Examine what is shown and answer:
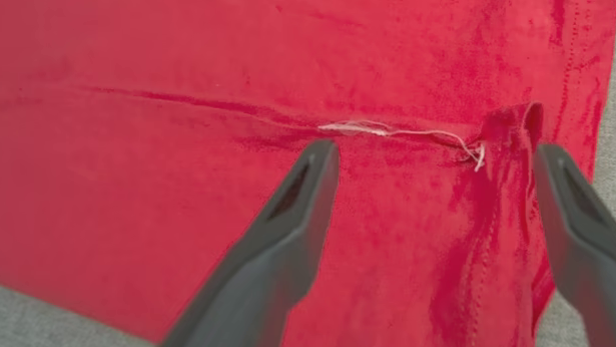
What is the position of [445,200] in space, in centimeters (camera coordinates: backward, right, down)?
(-17.3, 4.8, 1.0)

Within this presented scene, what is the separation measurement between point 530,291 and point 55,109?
8.89 inches

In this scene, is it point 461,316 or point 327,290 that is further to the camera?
point 327,290

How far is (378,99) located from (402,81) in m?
0.01

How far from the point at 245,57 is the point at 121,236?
9.0 cm

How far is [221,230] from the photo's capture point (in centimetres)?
19.7

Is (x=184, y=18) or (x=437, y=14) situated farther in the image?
(x=184, y=18)

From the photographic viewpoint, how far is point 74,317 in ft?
0.68

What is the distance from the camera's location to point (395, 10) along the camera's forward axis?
0.22m

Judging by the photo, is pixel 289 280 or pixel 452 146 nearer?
pixel 289 280

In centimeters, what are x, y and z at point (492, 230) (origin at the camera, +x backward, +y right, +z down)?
(-15.0, 5.7, 1.9)

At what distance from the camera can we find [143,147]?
228 millimetres

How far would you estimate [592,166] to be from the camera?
160mm

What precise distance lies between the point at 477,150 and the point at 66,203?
168 mm

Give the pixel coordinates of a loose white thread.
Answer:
[363, 128]

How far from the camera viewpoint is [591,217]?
0.08 m

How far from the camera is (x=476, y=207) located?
16.3cm

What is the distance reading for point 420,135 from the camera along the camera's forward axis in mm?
184
